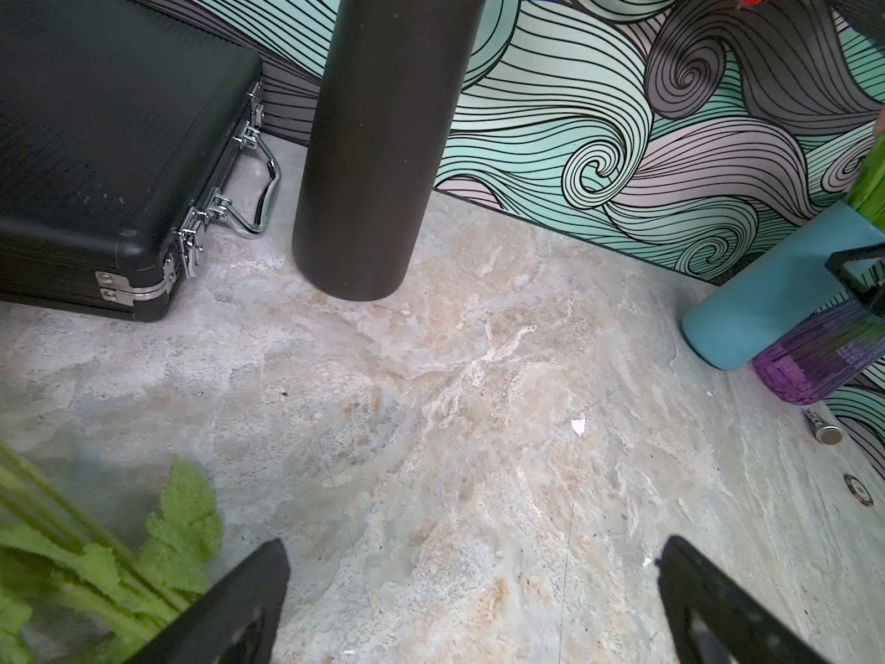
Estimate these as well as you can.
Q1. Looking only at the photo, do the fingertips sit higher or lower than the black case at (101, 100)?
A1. In the photo, the fingertips appear lower than the black case at (101, 100).

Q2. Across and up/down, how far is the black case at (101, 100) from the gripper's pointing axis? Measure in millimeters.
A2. It's 258 millimeters to the left and 110 millimeters up in the gripper's frame.

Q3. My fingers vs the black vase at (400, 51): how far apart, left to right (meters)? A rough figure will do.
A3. Estimate: 0.04 meters to the left.

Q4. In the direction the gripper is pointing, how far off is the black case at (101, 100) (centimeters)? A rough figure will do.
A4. 24 centimeters in the pointing direction.

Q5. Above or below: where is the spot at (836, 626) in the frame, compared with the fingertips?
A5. The spot at (836, 626) appears below the fingertips in the frame.

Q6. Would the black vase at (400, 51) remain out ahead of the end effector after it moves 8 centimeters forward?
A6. yes

